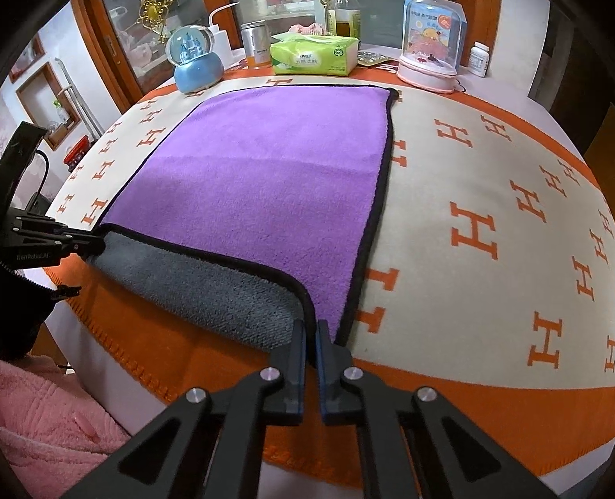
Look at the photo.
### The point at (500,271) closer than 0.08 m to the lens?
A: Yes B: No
B

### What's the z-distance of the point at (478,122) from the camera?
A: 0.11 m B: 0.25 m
B

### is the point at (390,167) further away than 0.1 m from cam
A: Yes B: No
A

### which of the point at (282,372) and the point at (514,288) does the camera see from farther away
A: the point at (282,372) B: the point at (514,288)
B

